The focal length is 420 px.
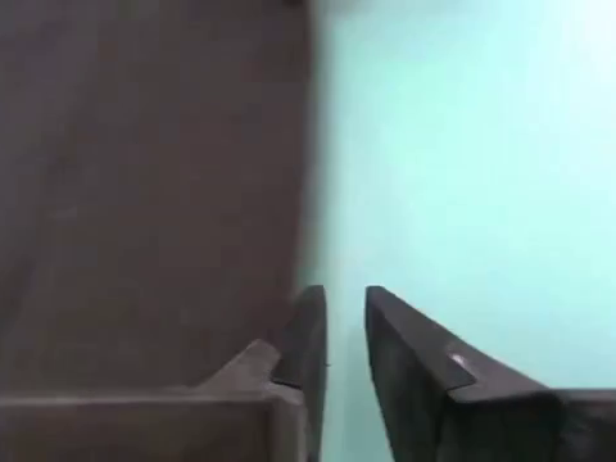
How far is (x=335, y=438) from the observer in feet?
0.423

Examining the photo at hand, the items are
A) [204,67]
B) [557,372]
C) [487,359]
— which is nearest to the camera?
[487,359]

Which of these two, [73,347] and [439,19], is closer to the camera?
[73,347]

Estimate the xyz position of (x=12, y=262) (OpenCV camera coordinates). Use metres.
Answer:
(-0.113, 0.012, 0.157)

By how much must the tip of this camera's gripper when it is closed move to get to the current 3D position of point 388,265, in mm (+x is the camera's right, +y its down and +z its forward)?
(20, -7, 47)

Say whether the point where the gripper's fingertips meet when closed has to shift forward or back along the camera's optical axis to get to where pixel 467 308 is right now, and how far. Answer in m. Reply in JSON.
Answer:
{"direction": "forward", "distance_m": 0.035}

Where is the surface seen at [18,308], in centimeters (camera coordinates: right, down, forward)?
(-10.5, 2.8, 14.8)

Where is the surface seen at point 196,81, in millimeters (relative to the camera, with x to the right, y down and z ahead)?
(-52, -70, 194)

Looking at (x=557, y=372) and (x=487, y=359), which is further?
(x=557, y=372)

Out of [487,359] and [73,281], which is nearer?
[487,359]

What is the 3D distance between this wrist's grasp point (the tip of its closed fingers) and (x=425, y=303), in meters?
0.050

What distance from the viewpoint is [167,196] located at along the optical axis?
0.164 meters

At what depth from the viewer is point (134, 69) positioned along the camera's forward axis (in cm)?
20.2

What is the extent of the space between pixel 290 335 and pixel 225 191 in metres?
0.097

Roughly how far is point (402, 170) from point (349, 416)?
101mm

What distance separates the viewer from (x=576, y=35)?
0.203 m

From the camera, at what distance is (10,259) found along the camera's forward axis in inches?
6.21

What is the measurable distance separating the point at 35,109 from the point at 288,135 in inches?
4.89

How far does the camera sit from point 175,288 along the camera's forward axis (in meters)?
0.147

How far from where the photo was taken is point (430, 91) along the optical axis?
198mm

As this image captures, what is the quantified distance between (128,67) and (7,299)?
121 mm

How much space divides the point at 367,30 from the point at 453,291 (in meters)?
0.153

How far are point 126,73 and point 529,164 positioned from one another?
189 mm

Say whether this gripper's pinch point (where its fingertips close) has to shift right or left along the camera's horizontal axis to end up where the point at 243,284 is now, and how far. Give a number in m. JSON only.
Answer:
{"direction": "left", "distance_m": 0.033}

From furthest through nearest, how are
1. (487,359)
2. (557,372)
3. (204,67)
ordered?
(204,67), (557,372), (487,359)

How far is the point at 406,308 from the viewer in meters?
0.090

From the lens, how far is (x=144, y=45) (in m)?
0.211
